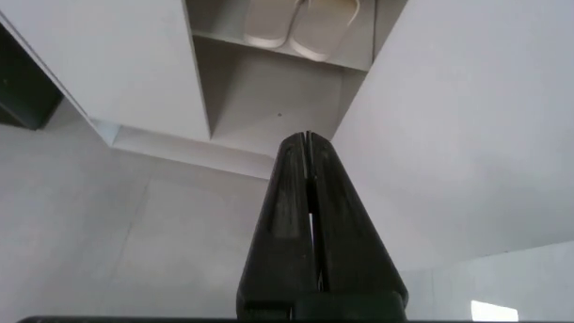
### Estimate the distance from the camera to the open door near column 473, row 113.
About 27.8 centimetres.

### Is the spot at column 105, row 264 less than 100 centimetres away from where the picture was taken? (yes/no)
Yes.

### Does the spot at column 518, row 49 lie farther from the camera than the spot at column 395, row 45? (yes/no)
No.

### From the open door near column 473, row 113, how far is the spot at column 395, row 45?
Approximately 11.1 centimetres.

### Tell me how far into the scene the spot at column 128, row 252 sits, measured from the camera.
About 77.8 centimetres.

